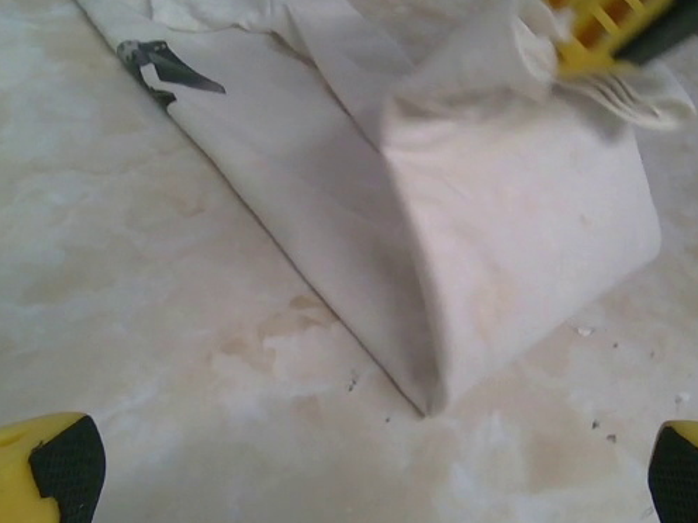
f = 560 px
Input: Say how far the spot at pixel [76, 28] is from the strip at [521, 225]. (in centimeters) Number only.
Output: 29.2
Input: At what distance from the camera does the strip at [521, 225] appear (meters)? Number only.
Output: 0.226
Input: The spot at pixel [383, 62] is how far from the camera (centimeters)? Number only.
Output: 39.5
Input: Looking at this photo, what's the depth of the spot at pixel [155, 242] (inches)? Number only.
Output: 9.8
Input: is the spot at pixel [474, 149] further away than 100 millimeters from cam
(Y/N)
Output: Y
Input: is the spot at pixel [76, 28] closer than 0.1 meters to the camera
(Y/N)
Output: N
